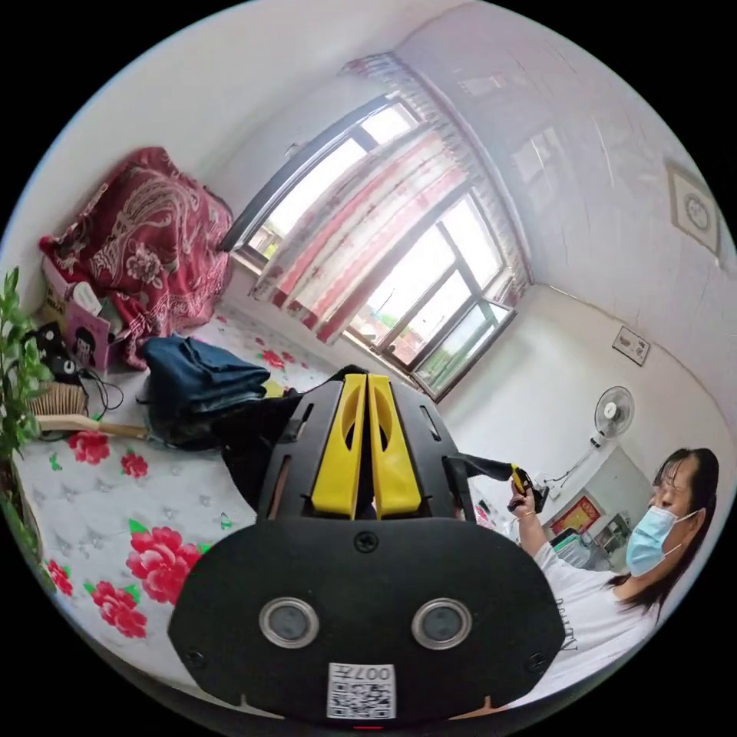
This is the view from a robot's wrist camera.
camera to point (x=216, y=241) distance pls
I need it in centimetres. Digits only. 107.2
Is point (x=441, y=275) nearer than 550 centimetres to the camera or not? yep
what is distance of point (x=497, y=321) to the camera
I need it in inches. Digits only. 103.3
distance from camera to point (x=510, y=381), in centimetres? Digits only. 239.6
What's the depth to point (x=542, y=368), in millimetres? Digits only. 2123
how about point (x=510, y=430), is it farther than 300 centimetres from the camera nope
